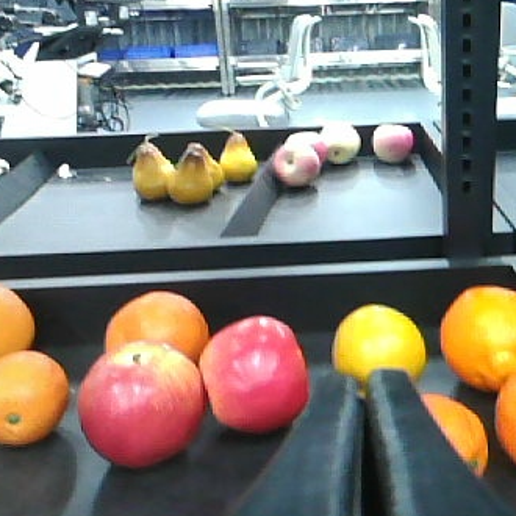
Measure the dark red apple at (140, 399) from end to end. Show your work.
Actual size ≈ 9.4 cm
Edges: (118, 349), (167, 459)
Size in pixels = √((167 − 118)² + (459 − 349)²) = 120 px
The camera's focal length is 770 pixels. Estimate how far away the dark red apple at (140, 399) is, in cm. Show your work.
Distance = focal length × actual size ÷ size in pixels = 770 × 9.4 ÷ 120 = 60.3 cm
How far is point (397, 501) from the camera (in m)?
0.083
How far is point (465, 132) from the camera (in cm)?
80.7
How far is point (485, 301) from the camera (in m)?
0.694
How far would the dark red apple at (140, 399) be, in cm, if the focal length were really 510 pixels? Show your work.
Distance = focal length × actual size ÷ size in pixels = 510 × 9.4 ÷ 120 = 40.0 cm
